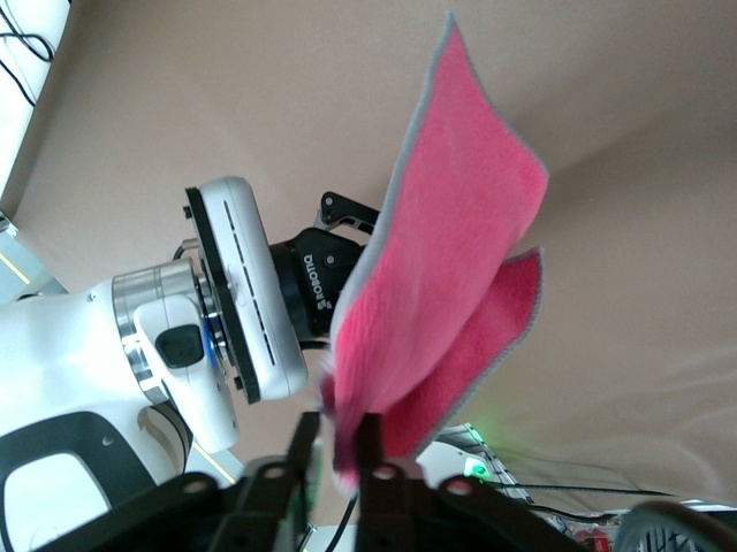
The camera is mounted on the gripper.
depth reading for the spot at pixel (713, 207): 19in
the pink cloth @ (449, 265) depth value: 7in
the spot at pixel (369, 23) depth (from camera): 20in
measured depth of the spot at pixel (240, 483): 5in
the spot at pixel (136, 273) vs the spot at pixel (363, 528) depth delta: 6in
